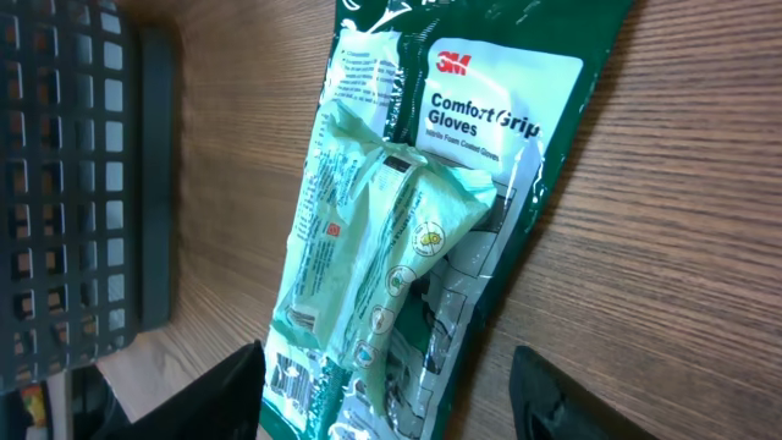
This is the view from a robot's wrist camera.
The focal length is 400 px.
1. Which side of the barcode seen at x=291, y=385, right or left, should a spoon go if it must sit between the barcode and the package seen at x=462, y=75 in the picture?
right
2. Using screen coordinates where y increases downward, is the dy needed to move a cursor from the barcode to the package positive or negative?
negative
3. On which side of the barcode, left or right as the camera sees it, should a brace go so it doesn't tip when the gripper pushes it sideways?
left
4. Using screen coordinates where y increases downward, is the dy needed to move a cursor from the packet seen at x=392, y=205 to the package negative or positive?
negative
